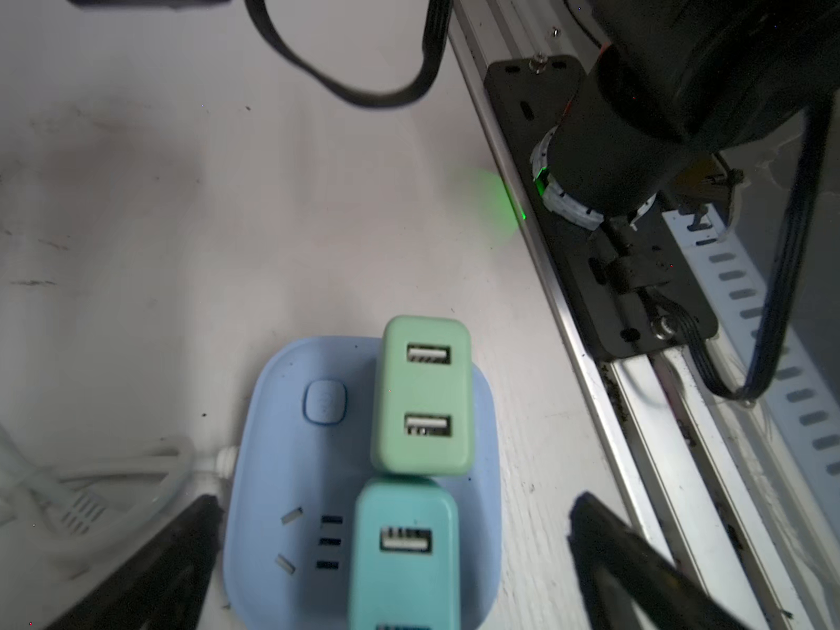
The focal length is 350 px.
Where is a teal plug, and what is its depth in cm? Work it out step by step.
Pixel: (403, 569)
Endpoints: (352, 553), (459, 553)
Apparent size = 459 - 352 = 107 px
Physical size ≈ 2.6 cm
Depth = focal length * physical size / apparent size = 350 * 2.6 / 107 = 8.5 cm
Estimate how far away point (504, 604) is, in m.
0.14
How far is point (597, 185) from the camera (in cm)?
17.7
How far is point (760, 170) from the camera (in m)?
0.23
